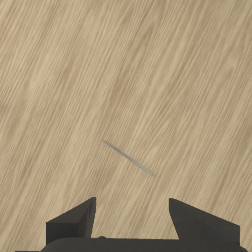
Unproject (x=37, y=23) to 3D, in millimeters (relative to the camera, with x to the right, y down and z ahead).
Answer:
(-120, -140, 212)

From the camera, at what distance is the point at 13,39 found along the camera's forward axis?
21.1 centimetres

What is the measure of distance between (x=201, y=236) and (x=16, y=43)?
11.06 inches

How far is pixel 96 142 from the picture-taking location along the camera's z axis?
218 millimetres

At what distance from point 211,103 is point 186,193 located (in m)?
0.128

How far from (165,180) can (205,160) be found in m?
0.062

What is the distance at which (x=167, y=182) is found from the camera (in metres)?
0.223

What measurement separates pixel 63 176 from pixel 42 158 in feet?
0.126

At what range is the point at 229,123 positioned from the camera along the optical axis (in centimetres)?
22.5

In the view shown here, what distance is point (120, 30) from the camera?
0.217 metres

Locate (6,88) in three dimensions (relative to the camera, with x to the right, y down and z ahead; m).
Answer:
(-0.164, -0.051, 0.211)

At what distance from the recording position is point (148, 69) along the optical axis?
0.720ft

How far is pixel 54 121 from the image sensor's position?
21.5cm

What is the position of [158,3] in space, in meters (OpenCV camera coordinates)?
(0.043, -0.166, 0.219)

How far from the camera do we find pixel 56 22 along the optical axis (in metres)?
0.213

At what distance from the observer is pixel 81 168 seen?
0.217m

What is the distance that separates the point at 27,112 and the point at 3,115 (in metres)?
0.033
